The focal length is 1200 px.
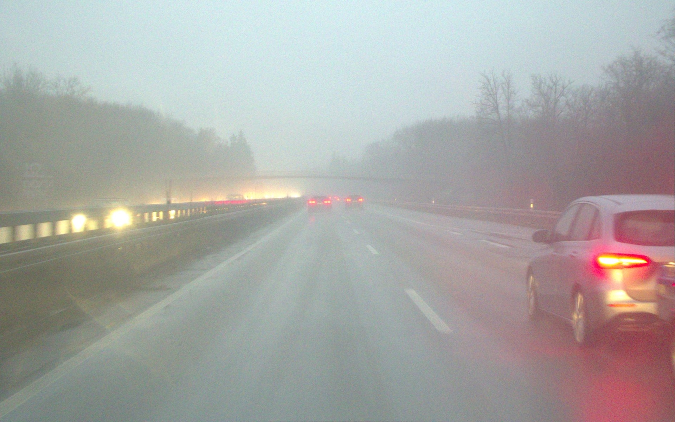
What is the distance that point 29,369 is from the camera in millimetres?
10636

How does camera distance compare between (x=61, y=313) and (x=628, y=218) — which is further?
(x=61, y=313)

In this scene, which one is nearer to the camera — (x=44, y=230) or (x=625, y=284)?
(x=625, y=284)

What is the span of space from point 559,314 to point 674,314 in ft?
11.4

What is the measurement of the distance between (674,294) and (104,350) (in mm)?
5454

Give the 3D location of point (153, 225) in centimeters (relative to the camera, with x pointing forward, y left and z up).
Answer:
(2981, 451, -46)

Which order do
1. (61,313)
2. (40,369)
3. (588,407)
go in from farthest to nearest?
(61,313), (40,369), (588,407)

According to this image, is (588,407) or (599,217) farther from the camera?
(599,217)

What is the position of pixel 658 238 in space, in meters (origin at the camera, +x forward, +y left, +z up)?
(10.13, -2.72, -0.26)

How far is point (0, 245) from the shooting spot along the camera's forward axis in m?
15.8

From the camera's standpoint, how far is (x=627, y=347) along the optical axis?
400 inches

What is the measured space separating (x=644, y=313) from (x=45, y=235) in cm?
1093

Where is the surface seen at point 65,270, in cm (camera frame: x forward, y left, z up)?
(1694, 380, -89)

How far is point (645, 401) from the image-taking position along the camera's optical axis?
9.92 meters

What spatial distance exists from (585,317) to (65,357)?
4806 millimetres

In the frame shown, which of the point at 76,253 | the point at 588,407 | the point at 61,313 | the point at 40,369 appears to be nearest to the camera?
the point at 588,407

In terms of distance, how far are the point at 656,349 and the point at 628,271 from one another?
69 centimetres

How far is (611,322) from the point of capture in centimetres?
1064

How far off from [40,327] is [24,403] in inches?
169

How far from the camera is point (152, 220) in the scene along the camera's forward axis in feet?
97.2

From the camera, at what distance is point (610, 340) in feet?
35.5

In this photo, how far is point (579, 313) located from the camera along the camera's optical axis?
10.3 metres

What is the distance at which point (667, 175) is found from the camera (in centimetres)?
1013
